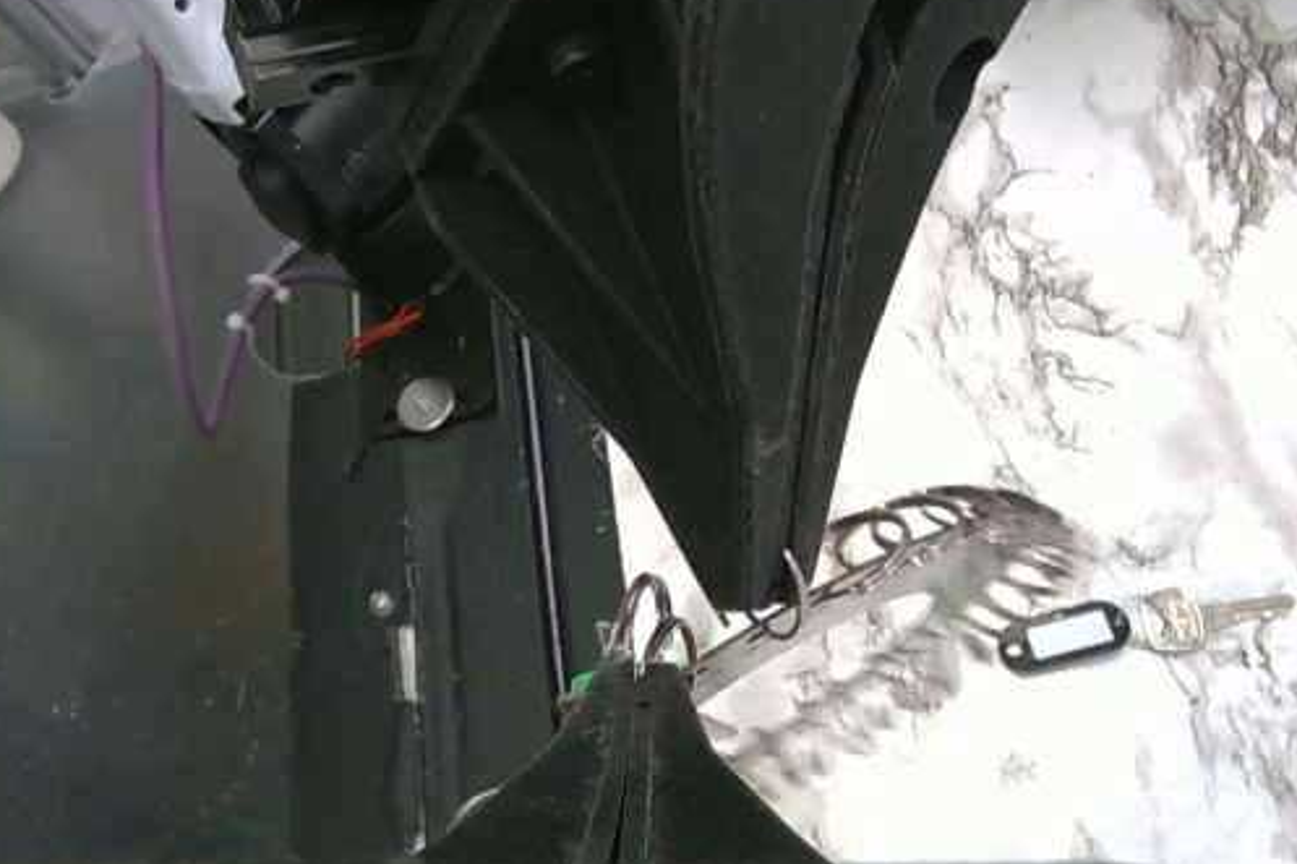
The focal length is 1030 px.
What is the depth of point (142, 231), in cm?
61.0
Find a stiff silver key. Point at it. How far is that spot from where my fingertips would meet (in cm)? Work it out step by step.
Where the fingertips would meet: pixel (640, 686), depth ≈ 14.9 cm
Stiff silver key: pixel (1178, 625), depth ≈ 38.1 cm
Ahead = object depth - fingertip depth = 38.1 - 14.9 = 23.2 cm
Right of the fingertips ≈ 19.1 cm
Down from the fingertips ≈ 0.8 cm
Distance = √(ahead² + right² + down²) = √(23.2² + 19.1² + 0.8²) = 30.1 cm
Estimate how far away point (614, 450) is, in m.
0.471
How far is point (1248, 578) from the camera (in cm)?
38.2
